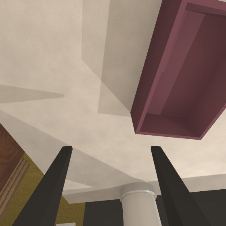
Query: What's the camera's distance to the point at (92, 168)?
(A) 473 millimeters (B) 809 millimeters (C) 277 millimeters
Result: C
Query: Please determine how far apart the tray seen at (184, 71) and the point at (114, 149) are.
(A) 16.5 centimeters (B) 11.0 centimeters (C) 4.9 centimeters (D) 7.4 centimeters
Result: A
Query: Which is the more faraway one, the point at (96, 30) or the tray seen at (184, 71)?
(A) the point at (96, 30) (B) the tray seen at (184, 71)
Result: B
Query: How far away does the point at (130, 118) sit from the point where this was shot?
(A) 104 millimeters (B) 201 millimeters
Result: B
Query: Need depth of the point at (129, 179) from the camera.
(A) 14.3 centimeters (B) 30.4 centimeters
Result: B
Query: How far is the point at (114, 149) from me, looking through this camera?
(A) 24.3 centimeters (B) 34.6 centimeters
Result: A
